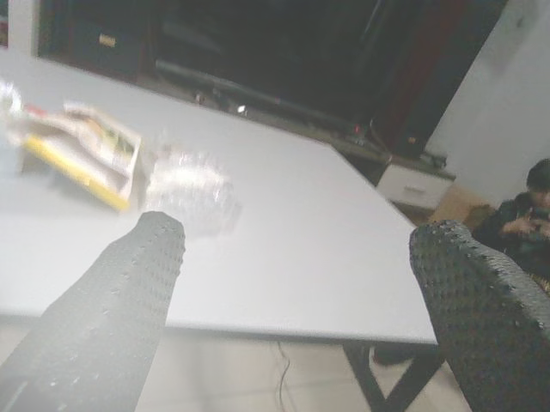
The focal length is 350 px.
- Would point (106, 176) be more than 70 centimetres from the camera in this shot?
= no
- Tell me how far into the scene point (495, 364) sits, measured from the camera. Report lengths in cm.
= 6.7
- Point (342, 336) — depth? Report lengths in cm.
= 32.7
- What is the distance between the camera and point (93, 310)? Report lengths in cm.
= 5.8
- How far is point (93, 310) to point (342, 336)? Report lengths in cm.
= 30.4
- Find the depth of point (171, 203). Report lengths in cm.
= 38.2
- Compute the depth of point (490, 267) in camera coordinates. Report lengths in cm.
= 7.2
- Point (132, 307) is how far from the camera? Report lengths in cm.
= 6.6
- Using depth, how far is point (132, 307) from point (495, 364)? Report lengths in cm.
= 7.0
